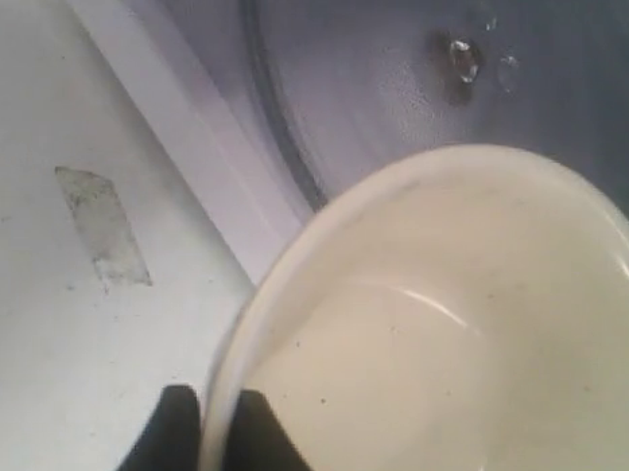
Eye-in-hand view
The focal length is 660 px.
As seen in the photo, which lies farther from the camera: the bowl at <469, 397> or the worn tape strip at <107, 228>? The farther one is the worn tape strip.
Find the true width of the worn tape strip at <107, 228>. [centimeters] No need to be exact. Looks like 2 centimeters.
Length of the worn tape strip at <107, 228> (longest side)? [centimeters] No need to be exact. That's around 5 centimeters.
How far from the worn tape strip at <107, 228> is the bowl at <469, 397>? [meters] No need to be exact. Somewhere around 0.15 meters.
